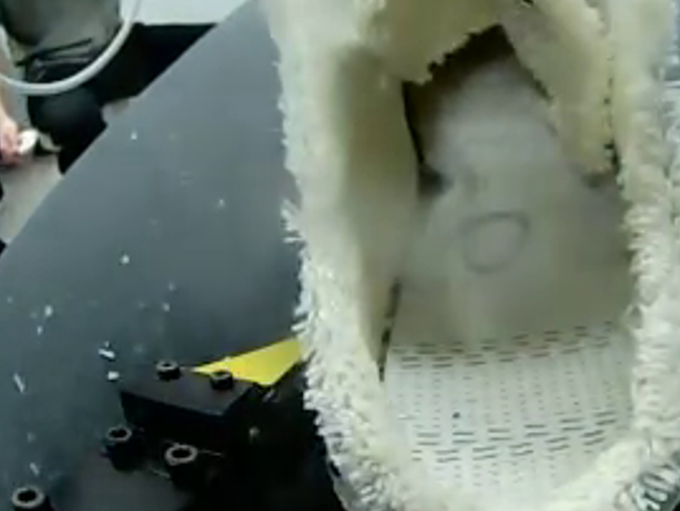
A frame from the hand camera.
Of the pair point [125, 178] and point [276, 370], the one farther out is point [125, 178].
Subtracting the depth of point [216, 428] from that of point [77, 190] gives 6 in.
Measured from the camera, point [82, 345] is 6 in away.
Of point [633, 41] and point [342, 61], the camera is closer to point [633, 41].
